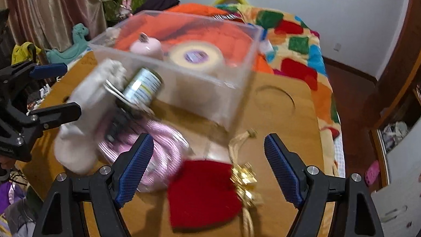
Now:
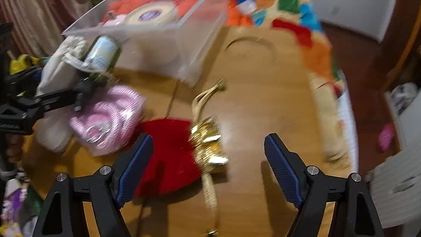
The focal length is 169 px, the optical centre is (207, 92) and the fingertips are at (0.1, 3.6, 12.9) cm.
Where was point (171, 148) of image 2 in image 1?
[216, 187]
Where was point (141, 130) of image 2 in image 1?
[184, 169]
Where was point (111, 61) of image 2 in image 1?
[152, 97]
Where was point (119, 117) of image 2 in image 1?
[164, 155]
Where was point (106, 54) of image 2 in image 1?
[149, 90]
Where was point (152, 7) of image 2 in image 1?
[195, 47]
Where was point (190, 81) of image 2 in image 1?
[227, 126]
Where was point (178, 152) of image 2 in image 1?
[220, 190]
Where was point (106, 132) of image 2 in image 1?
[151, 169]
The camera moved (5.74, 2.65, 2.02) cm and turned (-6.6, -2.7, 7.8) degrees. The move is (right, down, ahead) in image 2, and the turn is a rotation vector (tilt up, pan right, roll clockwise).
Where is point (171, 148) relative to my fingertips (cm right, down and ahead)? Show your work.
Same point in image 1: (216, 187)
Lens distortion: too large to triangulate
Estimated depth ≈ 13.1 cm
Right of the camera ≈ -3.0 cm
Down from the camera ≈ 4.6 cm
From the fingertips = (right, down, depth) - fingertips = (-3.0, 4.6, 13.1) - (0.1, 3.6, 12.9) = (-3.1, 1.0, 0.2) cm
Would the fingertips close on that exact spot? maybe
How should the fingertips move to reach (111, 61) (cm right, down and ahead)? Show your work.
Same point in image 1: (152, 97)
Lens distortion: too large to triangulate
Estimated depth ≈ 16.9 cm
Right of the camera ≈ -11.1 cm
Down from the camera ≈ -3.5 cm
From the fingertips = (right, down, depth) - fingertips = (-11.1, -3.5, 16.9) - (0.1, 3.6, 12.9) = (-11.2, -7.1, 4.0) cm
Would the fingertips close on that exact spot? no
